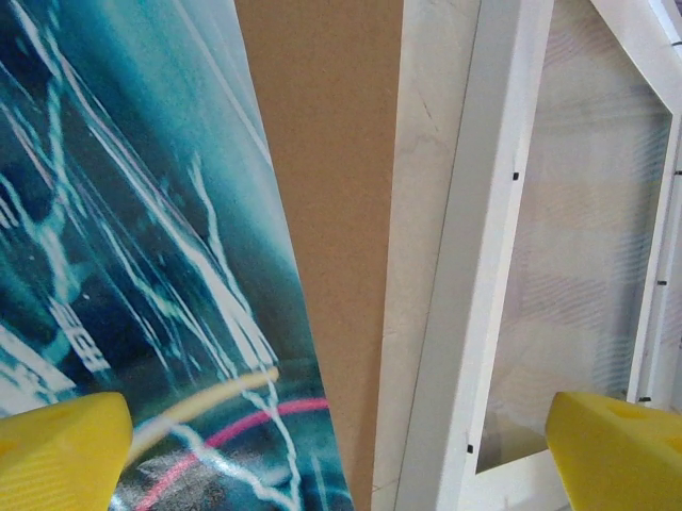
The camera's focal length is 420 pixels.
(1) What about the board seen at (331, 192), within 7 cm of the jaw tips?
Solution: No
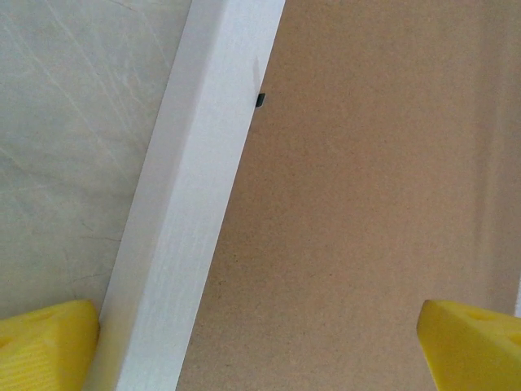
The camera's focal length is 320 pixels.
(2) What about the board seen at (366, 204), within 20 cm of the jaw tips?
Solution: Yes
